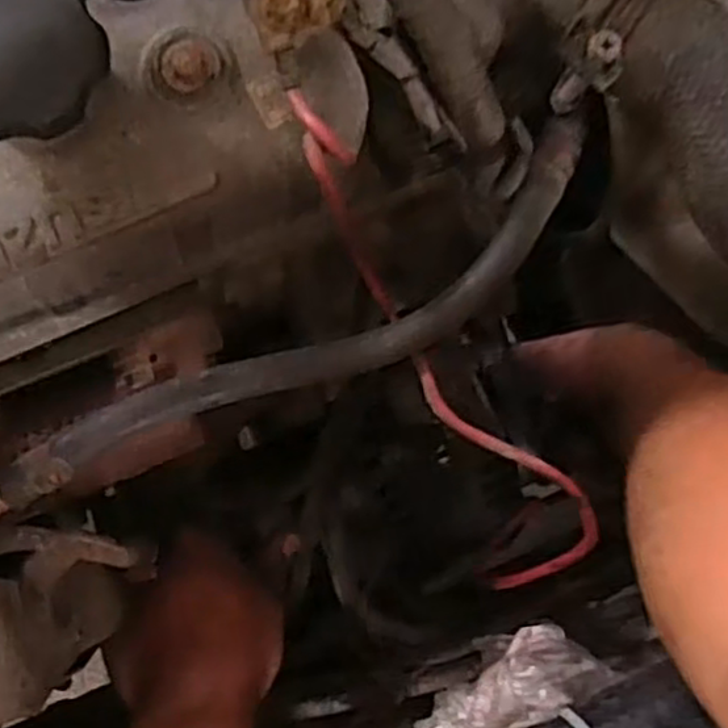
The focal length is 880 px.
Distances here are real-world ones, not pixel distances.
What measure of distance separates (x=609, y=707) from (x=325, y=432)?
227 millimetres

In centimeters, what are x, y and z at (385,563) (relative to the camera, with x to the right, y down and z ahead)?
(1.2, 12.6, 55.4)

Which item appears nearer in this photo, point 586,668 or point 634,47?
point 634,47

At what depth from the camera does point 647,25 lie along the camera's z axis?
33.5cm

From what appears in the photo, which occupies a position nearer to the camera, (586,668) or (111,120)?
(111,120)

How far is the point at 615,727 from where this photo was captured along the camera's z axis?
1.187ft

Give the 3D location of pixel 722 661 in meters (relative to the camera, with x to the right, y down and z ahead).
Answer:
(0.115, 0.098, 0.304)

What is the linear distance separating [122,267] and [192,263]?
0.033m

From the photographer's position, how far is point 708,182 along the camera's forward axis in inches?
13.54

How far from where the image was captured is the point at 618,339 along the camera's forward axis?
1.674 ft

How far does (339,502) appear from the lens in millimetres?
544

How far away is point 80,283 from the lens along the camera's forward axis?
1.100ft

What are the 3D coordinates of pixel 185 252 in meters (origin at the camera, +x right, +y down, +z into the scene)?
(-0.073, -0.045, 0.355)

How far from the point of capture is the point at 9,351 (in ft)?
1.185

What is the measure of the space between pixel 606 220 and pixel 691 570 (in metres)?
0.270

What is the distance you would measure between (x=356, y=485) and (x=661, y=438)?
0.199m

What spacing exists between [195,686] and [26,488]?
14.8 centimetres

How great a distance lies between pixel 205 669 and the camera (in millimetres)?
405

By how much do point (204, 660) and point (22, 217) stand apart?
22.4cm

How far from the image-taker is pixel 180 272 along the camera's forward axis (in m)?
0.372
